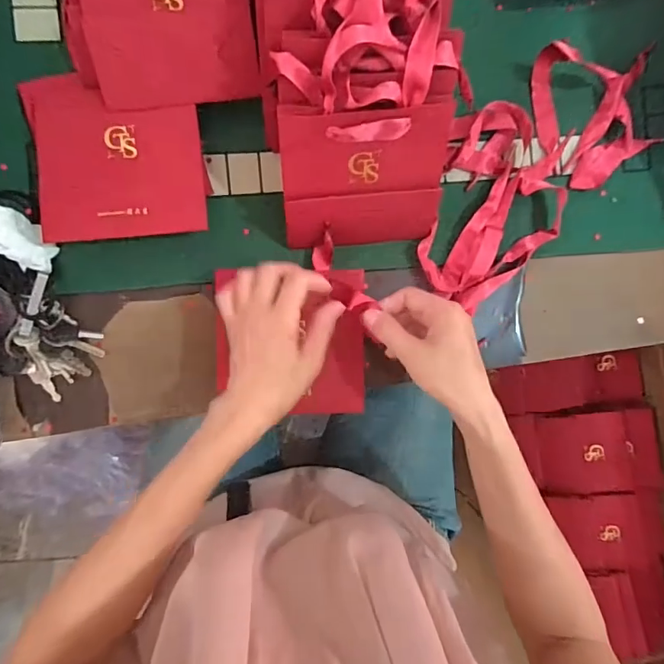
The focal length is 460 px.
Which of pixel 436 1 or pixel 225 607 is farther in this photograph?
pixel 436 1

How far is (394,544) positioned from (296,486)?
0.153 meters

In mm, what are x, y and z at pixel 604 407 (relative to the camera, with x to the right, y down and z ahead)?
(463, 129, 787)

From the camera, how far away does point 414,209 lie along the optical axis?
433 millimetres

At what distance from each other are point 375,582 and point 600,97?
1.657 feet

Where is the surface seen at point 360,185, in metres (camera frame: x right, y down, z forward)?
(0.025, -0.128, 0.405)

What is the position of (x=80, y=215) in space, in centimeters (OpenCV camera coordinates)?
(-21.9, -10.1, 40.3)

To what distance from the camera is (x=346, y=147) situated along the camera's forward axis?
1.222ft

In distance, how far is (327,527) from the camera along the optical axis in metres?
0.388

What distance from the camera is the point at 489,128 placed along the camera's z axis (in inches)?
18.36

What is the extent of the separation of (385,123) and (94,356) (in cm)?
33.5

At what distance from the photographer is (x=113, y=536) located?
33.4 centimetres

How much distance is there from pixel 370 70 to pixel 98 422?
1.302 feet

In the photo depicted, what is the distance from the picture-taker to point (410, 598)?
303 mm

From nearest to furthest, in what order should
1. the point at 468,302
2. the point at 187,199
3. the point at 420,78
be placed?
the point at 420,78
the point at 187,199
the point at 468,302

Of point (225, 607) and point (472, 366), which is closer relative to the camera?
point (225, 607)

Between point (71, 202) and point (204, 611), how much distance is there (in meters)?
0.342

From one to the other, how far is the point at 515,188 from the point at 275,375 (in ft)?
0.983

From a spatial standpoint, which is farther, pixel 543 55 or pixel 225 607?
pixel 543 55

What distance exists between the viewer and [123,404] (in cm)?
44.9

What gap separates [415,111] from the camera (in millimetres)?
358

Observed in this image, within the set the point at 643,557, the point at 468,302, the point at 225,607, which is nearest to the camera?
the point at 225,607

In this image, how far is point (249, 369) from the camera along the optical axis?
1.194 ft
